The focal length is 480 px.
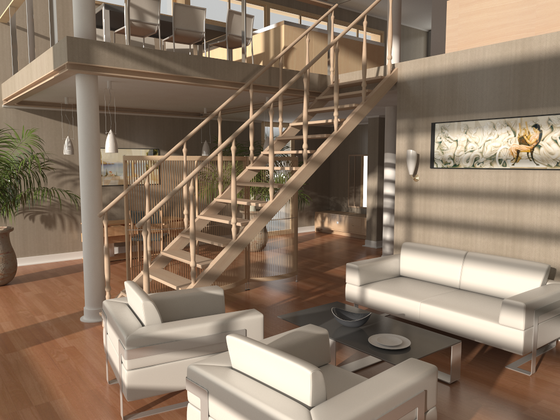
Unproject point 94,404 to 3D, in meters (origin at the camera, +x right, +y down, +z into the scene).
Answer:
(-1.21, 1.27, 3.17)

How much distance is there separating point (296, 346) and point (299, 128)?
3.66 metres

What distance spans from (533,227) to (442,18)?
19.7 feet

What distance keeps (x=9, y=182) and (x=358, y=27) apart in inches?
333

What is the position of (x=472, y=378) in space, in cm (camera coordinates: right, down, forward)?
(141, 123, 355)

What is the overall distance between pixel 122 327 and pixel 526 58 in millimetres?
4094

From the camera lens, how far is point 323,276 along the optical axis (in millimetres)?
6704

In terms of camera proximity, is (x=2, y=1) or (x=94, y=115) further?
(x=2, y=1)

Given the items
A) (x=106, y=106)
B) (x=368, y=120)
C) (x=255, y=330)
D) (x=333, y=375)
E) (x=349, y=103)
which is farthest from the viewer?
(x=368, y=120)

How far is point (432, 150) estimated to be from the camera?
5.22m

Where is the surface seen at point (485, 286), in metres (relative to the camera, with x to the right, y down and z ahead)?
(1.83, 0.68, 4.32)

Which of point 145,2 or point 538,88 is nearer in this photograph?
point 538,88

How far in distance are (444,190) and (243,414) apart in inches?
148

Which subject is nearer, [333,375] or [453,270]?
[333,375]

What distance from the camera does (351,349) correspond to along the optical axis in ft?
13.5

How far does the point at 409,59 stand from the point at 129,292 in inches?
446

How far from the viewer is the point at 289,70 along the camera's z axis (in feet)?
19.4

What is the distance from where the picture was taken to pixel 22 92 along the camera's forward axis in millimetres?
6189

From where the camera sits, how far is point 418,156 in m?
5.40

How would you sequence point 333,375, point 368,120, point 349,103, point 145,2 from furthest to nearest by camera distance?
point 368,120 → point 349,103 → point 145,2 → point 333,375

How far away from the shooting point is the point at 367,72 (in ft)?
19.3

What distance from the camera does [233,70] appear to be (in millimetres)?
5441

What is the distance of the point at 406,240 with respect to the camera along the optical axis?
559cm
